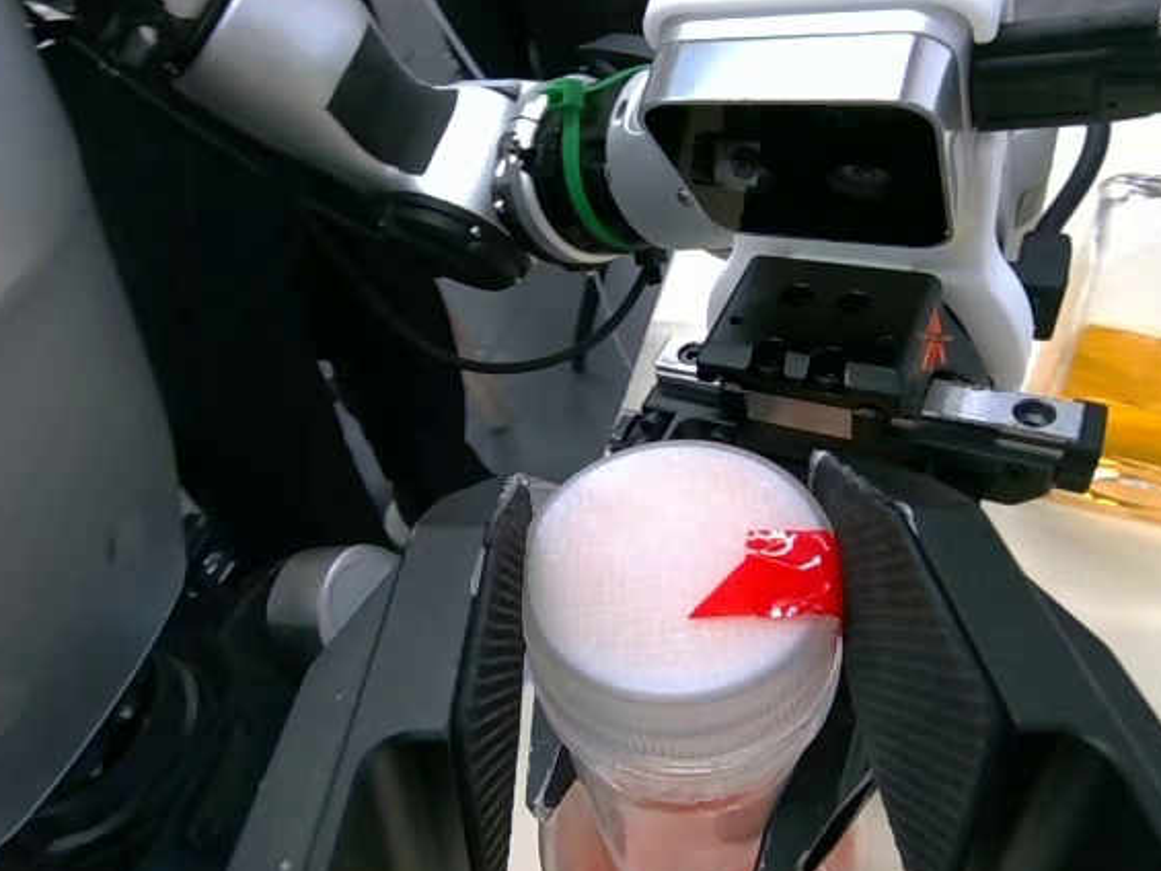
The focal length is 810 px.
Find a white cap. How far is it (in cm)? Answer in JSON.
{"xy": [658, 695], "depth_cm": 7.9}
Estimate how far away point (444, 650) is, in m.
0.064
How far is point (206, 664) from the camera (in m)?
0.371
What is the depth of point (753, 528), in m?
0.090
